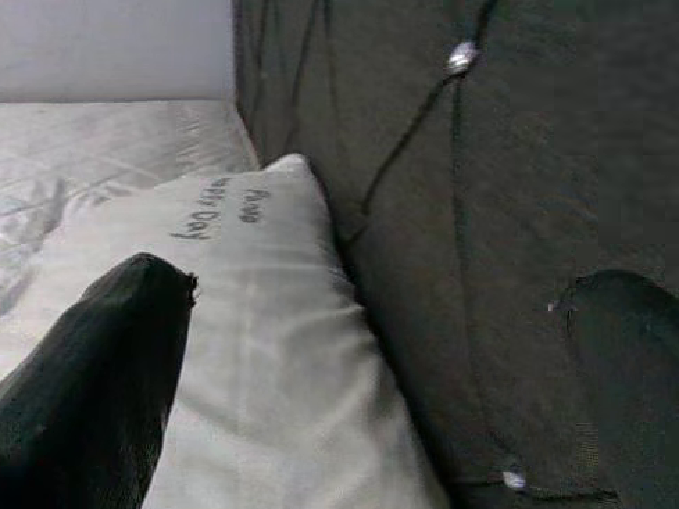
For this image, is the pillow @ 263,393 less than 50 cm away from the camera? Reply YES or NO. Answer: YES
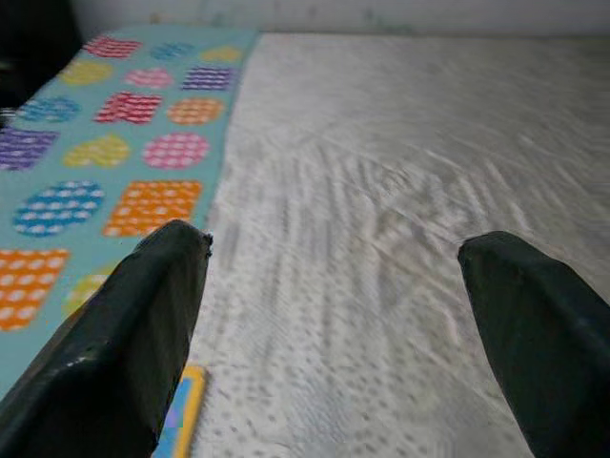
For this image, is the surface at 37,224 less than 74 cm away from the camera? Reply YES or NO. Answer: YES
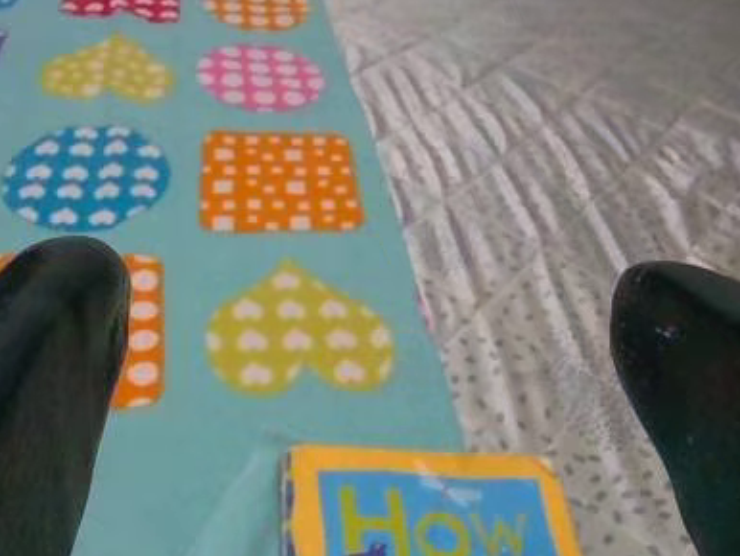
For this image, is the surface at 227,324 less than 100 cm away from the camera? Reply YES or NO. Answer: YES
